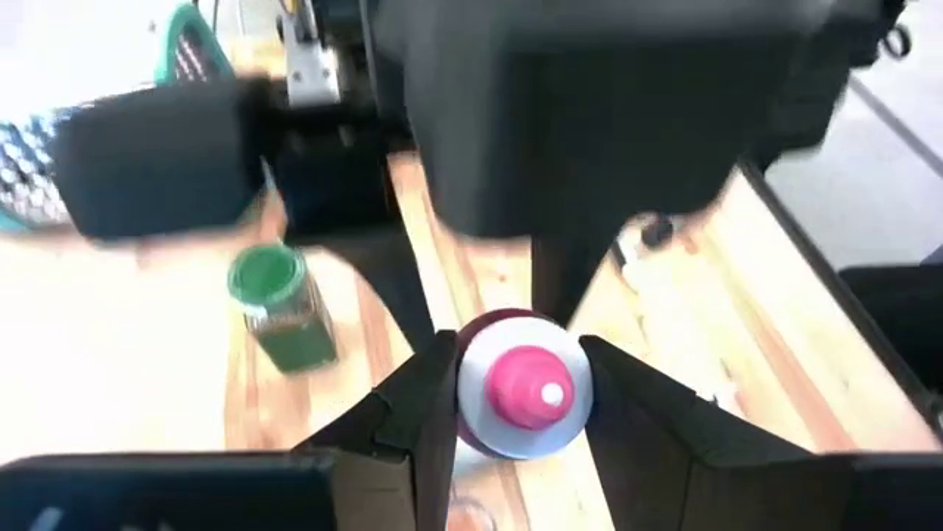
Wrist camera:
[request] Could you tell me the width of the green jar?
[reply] It measures about 4.3 cm.
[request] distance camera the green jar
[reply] 27.2 cm from the camera.
